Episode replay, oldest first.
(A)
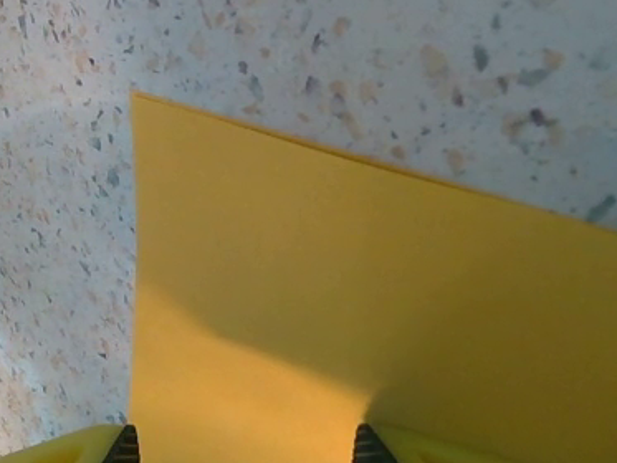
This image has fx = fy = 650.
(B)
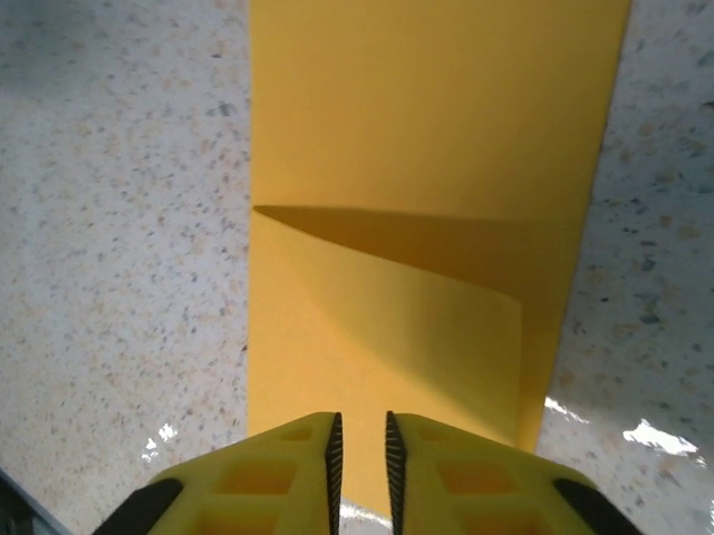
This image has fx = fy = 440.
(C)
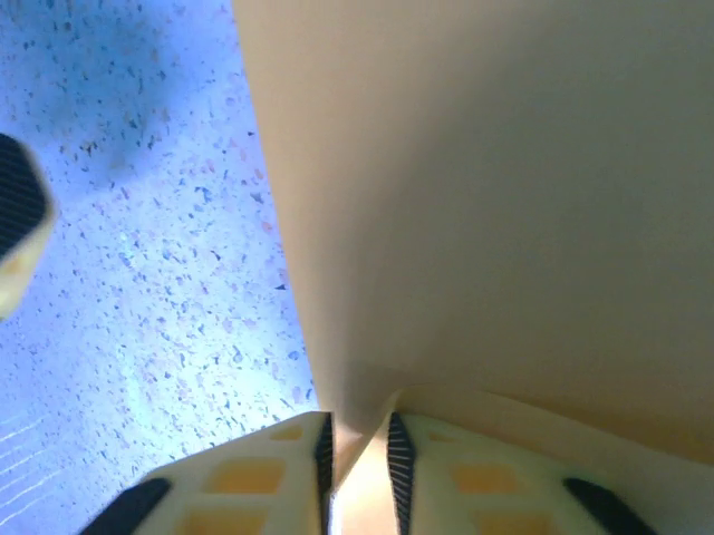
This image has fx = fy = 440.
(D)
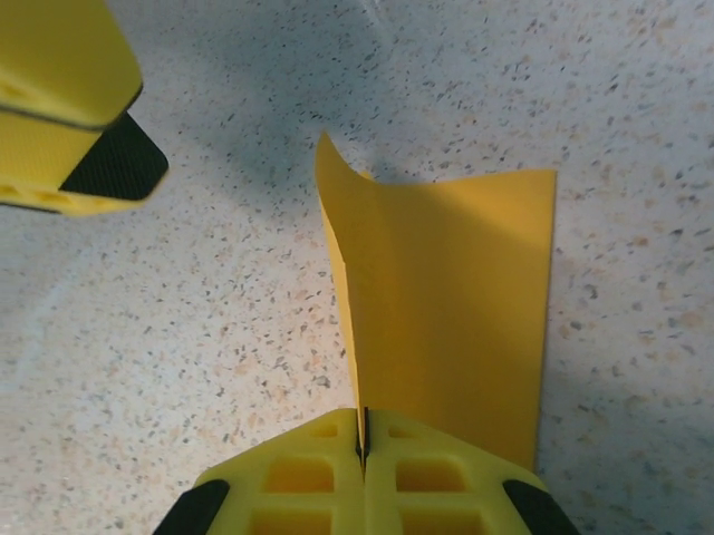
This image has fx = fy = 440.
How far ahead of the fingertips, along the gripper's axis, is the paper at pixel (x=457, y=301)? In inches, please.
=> 1.9
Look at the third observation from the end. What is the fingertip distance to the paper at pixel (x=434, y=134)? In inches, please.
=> 2.8
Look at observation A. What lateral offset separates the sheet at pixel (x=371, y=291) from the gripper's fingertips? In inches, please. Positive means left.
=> -0.6
